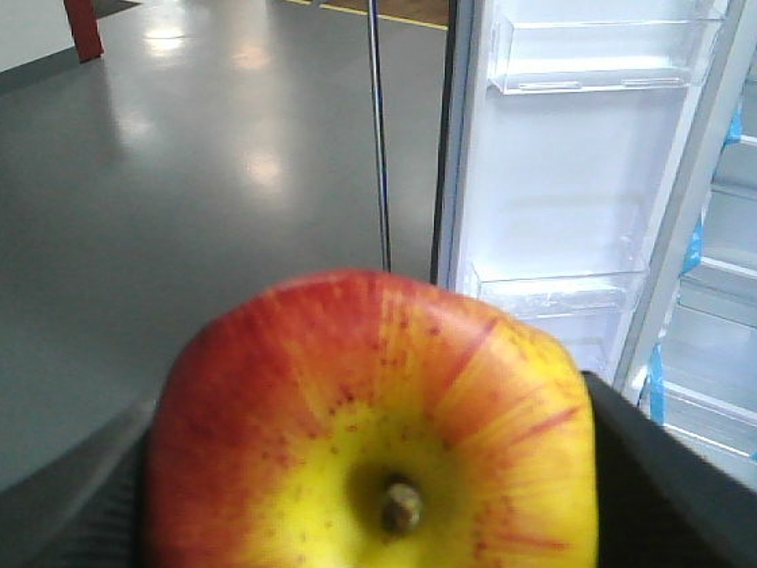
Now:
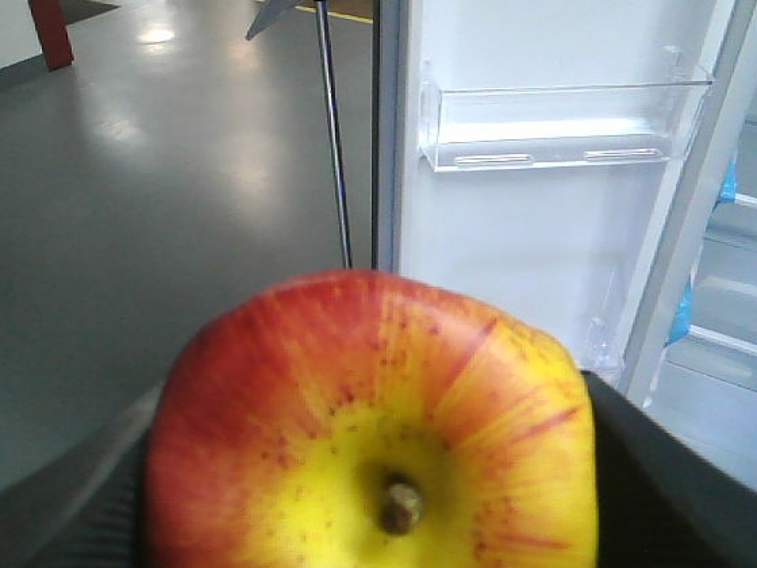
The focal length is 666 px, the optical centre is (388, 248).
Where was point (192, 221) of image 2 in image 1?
[227, 197]
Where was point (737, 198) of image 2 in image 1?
[742, 138]
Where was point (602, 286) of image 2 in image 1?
[630, 206]
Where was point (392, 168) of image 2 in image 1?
[463, 98]
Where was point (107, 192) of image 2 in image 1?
[145, 172]
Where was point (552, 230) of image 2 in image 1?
[590, 155]
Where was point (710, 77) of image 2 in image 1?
[723, 16]
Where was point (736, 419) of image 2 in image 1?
[740, 353]
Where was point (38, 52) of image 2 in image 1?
[70, 44]
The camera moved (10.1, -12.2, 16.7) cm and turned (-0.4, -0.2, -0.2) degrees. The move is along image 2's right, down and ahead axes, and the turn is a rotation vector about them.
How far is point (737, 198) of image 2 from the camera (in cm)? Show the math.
In image 1: (742, 138)
Lens distortion: small
Without the rotation = (742, 138) rotated by (0.4, 0.2, 0.2) degrees = (746, 134)
Disparity in y = 134 - 198 = -64 px
Pixels from centre = 134 - 248 = -114 px
Depth = (focal length * move down - pixels from centre * move ahead) / disparity = (666 * (-12.2) - (-114) * 16.7) / (-64) = (-8125.2 - (-1903.8)) / (-64) = -6221.4 / (-64) = 97.2 cm
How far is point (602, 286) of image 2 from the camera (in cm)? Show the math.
In image 1: (630, 206)
Lens distortion: small
Without the rotation = (630, 206) rotated by (0.4, 0.2, 0.2) degrees = (633, 202)
Disparity in y = 202 - 286 = -84 px
Pixels from centre = 202 - 248 = -46 px
Depth = (focal length * move down - pixels from centre * move ahead) / disparity = (666 * (-12.2) - (-46) * 16.7) / (-84) = (-8125.2 - (-768.2)) / (-84) = -7357 / (-84) = 87.6 cm
